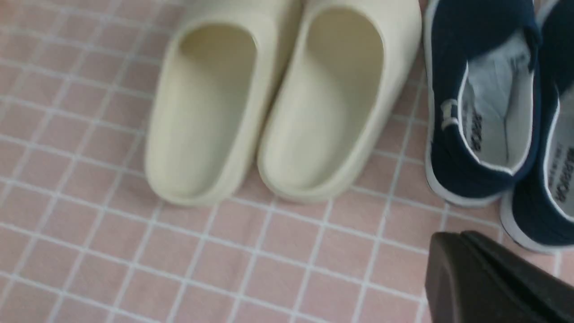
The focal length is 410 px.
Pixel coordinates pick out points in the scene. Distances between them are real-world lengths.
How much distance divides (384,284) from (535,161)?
0.484 ft

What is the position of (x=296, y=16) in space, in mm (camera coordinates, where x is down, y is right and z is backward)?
(-143, 9, -392)

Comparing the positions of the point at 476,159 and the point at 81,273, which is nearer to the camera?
the point at 476,159

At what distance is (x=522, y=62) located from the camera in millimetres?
336

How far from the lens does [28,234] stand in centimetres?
37.5

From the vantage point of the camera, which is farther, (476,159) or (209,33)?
(209,33)

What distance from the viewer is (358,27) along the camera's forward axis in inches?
13.14

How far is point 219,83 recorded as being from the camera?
38.7 centimetres

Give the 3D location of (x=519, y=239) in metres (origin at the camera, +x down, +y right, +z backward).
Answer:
(0.060, 0.187, -0.328)

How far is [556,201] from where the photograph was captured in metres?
0.315

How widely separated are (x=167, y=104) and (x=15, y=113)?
0.175m

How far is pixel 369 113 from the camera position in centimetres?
34.1

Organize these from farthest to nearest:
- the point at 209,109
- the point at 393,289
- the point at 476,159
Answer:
the point at 209,109 > the point at 393,289 > the point at 476,159

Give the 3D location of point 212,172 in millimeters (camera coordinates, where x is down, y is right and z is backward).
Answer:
(7, -64, -349)

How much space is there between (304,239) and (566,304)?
0.916 ft

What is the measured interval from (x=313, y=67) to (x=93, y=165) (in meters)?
0.227

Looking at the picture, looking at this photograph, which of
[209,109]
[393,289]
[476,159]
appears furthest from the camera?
[209,109]

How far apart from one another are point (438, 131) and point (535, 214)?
91 millimetres

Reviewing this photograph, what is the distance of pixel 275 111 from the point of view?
0.351 m

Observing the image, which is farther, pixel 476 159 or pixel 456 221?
pixel 456 221

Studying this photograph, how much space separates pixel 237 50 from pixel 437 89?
0.186 m

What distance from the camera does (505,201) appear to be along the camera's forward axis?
13.13 inches

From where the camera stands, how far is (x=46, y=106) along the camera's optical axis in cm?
41.4
